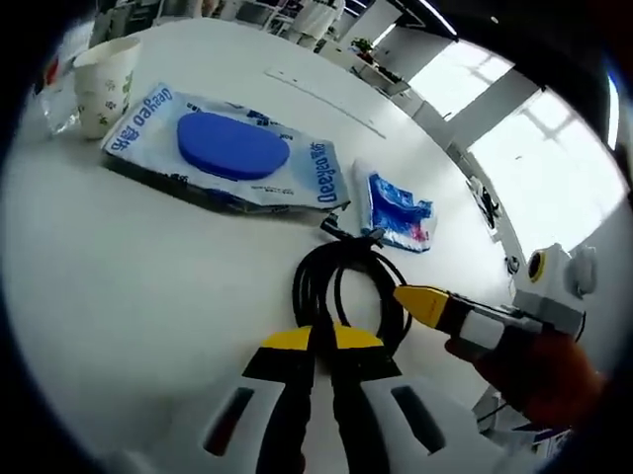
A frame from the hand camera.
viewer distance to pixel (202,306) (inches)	4.0
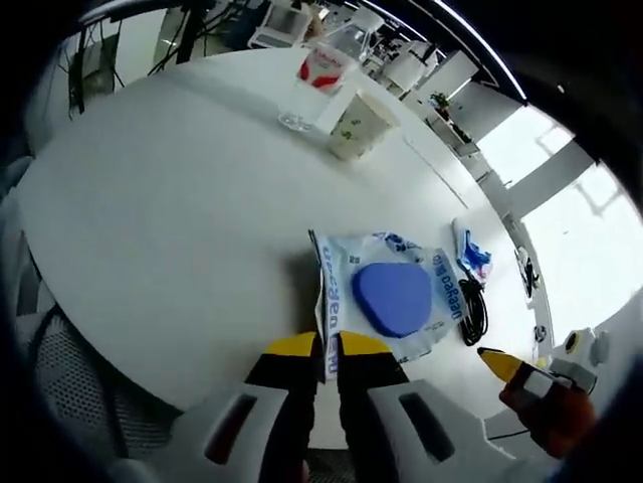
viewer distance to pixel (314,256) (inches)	6.8
